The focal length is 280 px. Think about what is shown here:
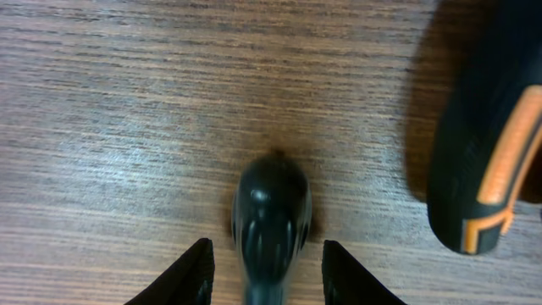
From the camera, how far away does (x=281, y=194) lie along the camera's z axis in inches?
3.01

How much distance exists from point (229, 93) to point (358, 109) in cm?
3.6

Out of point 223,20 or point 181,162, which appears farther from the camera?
point 181,162

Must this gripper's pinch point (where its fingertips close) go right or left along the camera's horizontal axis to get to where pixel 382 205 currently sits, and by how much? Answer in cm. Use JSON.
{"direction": "right", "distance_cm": 3.9}

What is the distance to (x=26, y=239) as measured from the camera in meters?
0.111

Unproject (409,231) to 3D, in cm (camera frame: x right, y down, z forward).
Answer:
(5.0, 2.9, 9.8)

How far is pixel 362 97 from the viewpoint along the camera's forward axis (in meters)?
0.074

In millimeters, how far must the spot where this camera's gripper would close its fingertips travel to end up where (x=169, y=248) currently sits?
42

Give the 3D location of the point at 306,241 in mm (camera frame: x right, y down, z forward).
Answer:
(14, 34, 103)

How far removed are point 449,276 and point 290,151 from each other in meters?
0.086

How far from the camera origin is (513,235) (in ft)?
0.315

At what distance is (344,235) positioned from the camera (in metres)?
0.100

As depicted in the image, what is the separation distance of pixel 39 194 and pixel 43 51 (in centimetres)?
5.4

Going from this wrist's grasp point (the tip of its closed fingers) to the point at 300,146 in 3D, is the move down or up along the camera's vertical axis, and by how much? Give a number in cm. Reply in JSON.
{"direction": "up", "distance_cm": 3.6}

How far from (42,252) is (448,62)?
161 millimetres

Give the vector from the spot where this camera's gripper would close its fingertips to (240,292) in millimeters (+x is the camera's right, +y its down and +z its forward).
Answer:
(-12, 27, 26)

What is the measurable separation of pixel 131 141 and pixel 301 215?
0.057m

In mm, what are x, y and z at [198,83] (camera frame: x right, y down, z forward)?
(-19, -19, 75)

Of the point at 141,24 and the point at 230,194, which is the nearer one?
the point at 141,24

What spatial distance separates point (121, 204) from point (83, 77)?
0.046 m

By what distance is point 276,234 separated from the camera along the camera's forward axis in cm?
7.7

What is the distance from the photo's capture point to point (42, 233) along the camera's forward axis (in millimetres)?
109

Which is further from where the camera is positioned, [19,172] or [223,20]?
[19,172]

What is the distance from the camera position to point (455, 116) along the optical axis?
0.064 meters

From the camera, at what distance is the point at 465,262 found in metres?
0.104
